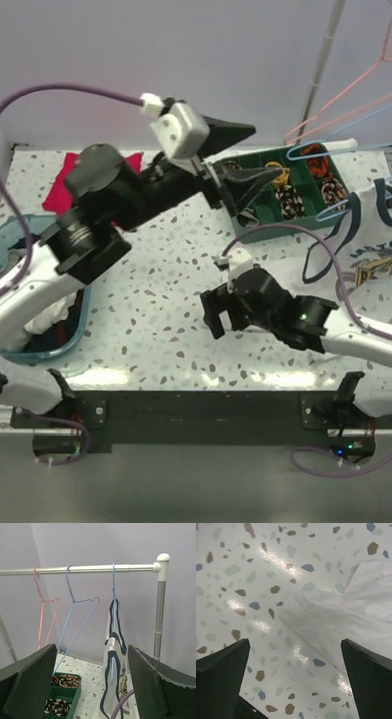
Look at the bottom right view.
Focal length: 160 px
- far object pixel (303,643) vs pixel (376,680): pixel (303,643)
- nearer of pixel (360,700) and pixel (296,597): pixel (360,700)
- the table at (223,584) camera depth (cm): 27
